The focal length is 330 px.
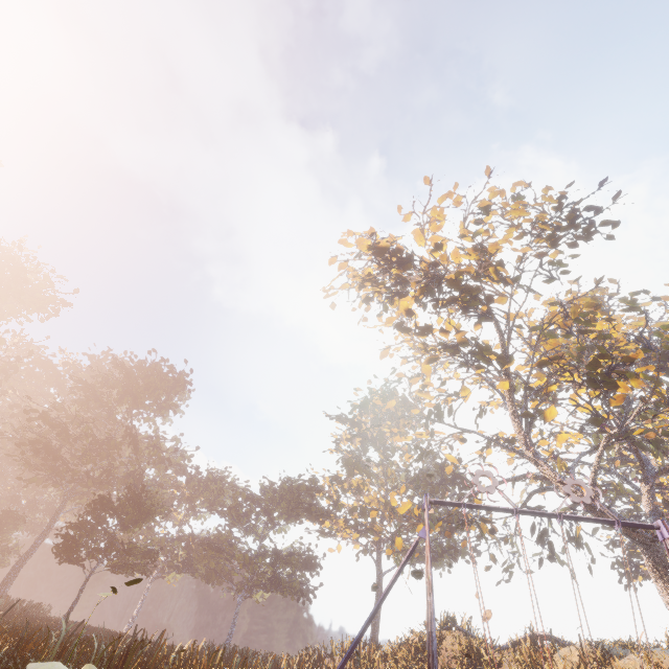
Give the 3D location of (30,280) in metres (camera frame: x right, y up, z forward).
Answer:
(-43.58, 7.72, 48.00)

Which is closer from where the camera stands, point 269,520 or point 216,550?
point 216,550

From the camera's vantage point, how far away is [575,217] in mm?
19906

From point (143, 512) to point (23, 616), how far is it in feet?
25.1

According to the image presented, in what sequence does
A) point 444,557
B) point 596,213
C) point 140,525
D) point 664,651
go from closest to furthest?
point 664,651 < point 596,213 < point 140,525 < point 444,557

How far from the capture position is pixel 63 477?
33500 millimetres

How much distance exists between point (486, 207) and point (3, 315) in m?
61.3

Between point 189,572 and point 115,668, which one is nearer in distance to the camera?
point 115,668

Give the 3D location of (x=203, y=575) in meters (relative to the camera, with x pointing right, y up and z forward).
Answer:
(-16.14, -29.65, 41.16)

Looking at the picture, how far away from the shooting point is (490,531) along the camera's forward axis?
24688 mm

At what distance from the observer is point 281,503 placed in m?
41.5

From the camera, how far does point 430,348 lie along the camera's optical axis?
24172 mm

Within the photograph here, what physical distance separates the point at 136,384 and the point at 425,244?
3627 centimetres

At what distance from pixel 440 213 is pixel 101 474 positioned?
123 ft

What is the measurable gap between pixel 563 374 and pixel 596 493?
7.82 metres

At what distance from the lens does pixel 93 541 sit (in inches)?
880

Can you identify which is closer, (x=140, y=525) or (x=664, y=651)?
(x=664, y=651)

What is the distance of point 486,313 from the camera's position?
879 inches

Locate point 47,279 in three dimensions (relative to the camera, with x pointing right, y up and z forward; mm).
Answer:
(-41845, 8003, 48781)

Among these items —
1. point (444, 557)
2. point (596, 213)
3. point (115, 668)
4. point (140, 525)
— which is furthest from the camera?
point (444, 557)

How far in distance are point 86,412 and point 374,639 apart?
4314 cm

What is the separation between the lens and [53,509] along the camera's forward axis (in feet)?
164

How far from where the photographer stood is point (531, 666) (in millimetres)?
14969
